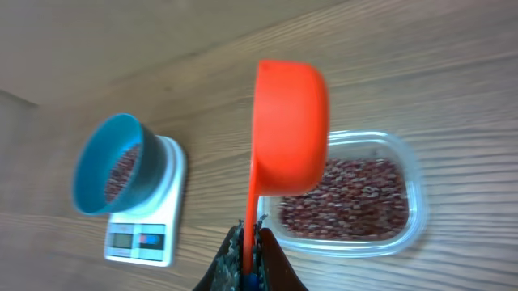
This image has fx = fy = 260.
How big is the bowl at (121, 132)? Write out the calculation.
Physical size ~ 15.8 cm
Edge pixels: (88, 214), (146, 128)
Size in pixels = sqrt((146 - 88)**2 + (214 - 128)**2) = 104 px
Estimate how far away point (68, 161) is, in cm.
69.2
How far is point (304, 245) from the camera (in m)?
0.251
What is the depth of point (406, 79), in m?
0.338
